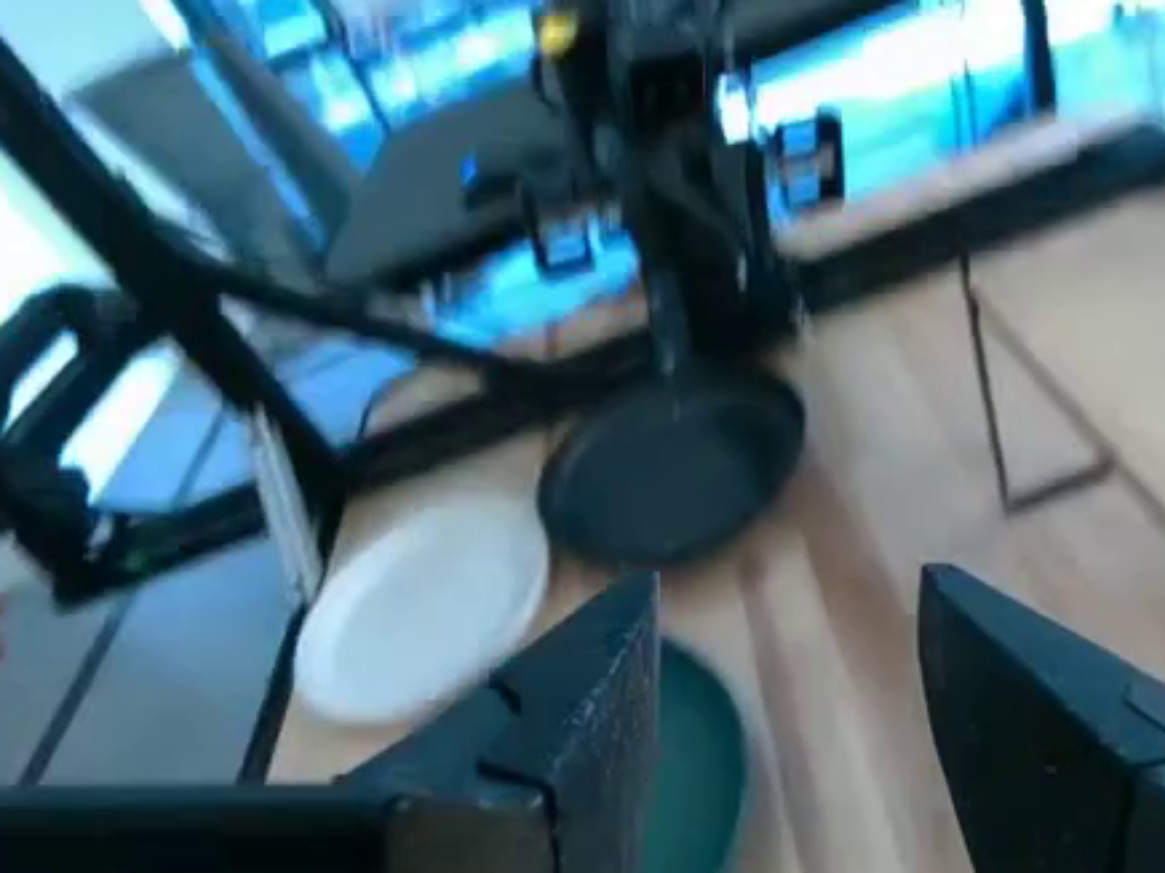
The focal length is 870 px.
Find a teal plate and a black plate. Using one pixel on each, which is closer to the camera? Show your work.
Teal plate: pixel (696, 812), depth: about 40.4 cm
Black plate: pixel (672, 468), depth: about 61.3 cm
Comparison: 40.4 < 61.3
Closer to the camera: teal plate
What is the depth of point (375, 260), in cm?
96.7
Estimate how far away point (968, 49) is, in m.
3.04
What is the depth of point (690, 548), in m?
0.54
